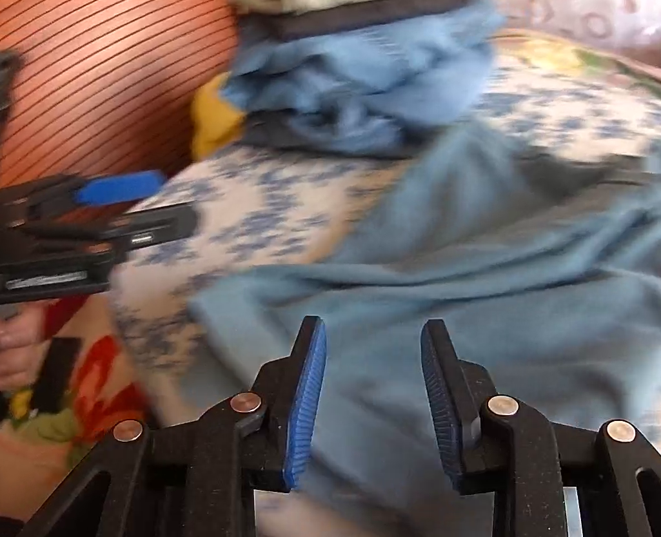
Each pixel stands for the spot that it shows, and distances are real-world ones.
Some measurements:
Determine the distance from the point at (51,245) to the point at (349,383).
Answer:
142 mm
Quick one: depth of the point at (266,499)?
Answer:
152 mm
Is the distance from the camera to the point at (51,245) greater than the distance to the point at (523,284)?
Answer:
Nope
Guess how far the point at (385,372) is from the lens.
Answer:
166 mm
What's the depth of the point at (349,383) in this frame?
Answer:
165 mm
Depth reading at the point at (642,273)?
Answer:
155 mm
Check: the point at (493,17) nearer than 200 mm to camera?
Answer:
Nope
